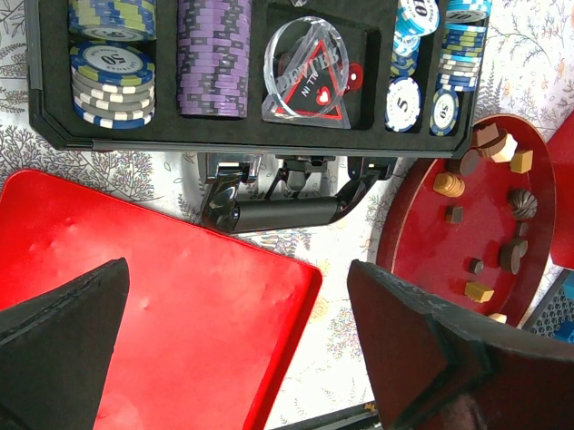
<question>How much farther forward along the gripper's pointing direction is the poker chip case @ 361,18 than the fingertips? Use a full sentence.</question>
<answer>In the gripper's forward direction, the gap from the tips to the poker chip case @ 361,18 measures 181 mm.</answer>
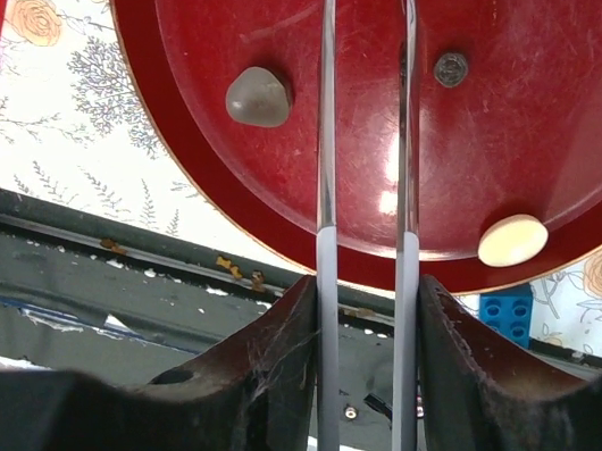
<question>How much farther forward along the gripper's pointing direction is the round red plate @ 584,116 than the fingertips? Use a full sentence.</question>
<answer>In the gripper's forward direction, the gap from the tips to the round red plate @ 584,116 measures 127 mm.</answer>
